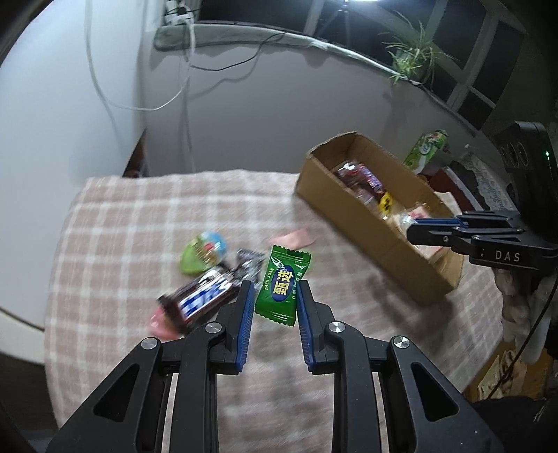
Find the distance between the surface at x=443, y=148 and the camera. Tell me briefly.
Around 72.0 cm.
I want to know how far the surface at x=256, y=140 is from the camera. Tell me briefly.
About 68.2 cm from the camera.
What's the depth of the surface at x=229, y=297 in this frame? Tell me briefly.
It's 19.4 cm away.
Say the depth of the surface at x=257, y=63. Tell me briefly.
About 45.9 cm from the camera.
